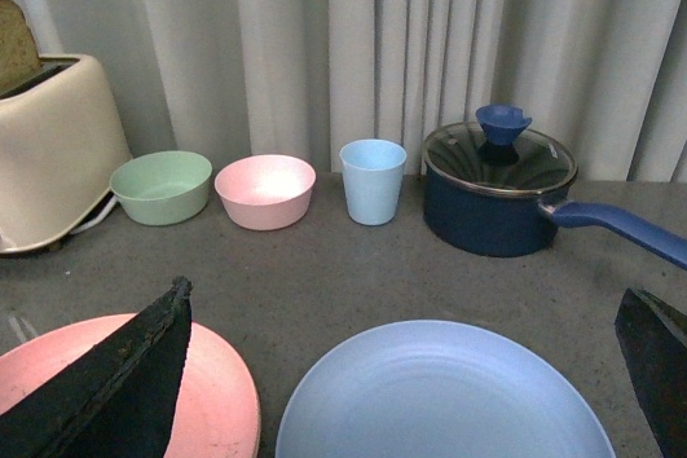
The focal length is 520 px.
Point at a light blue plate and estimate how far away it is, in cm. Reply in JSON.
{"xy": [418, 406], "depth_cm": 38.9}
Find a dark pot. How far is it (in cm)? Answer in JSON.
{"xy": [500, 177], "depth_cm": 53.1}
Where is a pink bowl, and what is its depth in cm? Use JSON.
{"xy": [263, 190], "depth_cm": 65.6}
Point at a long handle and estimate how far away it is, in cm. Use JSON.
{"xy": [571, 214], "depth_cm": 49.3}
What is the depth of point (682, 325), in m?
0.09
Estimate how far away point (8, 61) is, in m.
0.56
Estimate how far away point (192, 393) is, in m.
0.39
